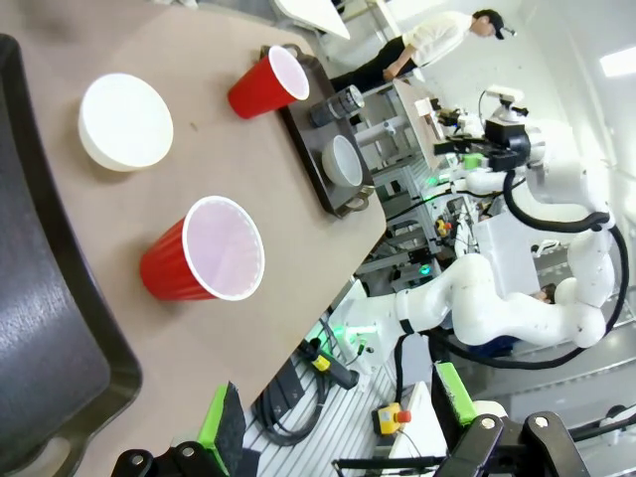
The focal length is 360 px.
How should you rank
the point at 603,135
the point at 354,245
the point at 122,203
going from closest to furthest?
the point at 122,203, the point at 354,245, the point at 603,135

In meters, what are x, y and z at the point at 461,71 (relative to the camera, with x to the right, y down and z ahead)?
(1.542, -1.784, 3.154)

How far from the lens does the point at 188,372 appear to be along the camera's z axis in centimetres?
38.7

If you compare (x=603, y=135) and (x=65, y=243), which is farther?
(x=603, y=135)

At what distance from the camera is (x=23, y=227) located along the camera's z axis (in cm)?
25.2

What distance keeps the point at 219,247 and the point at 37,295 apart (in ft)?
0.62

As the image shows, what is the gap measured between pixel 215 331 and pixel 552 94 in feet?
12.97

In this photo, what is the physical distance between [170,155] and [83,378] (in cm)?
29.8

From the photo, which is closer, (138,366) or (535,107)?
(138,366)

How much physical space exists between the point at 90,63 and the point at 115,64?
4.1 centimetres

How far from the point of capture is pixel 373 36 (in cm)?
290.8

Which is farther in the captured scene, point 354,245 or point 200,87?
point 354,245

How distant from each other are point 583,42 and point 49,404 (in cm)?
421.6

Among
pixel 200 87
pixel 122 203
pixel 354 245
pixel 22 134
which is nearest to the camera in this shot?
pixel 22 134

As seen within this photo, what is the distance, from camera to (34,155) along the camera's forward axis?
255 millimetres

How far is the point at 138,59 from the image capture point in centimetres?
42.3

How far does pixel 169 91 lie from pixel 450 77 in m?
3.54

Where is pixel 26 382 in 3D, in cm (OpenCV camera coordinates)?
(-23.5, 11.2, 21.6)

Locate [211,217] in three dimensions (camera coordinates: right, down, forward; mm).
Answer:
(-97, -29, 343)

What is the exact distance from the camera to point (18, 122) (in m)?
0.25

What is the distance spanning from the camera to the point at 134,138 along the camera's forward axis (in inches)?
13.55

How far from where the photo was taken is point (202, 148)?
0.50 m

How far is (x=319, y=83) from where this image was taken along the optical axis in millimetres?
811
